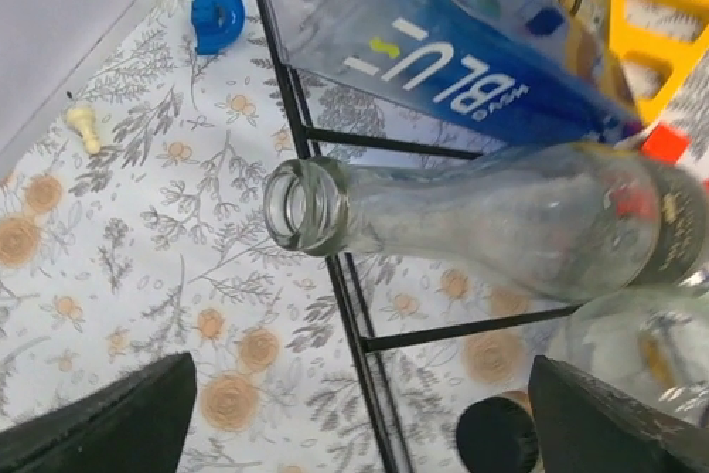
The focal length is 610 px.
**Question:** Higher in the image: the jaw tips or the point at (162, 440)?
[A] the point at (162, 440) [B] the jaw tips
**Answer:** [B] the jaw tips

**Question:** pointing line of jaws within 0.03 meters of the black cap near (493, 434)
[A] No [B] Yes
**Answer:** [A] No

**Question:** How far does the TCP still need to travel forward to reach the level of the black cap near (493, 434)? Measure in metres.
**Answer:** 0.012 meters.

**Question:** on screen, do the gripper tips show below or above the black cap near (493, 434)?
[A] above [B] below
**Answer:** [A] above

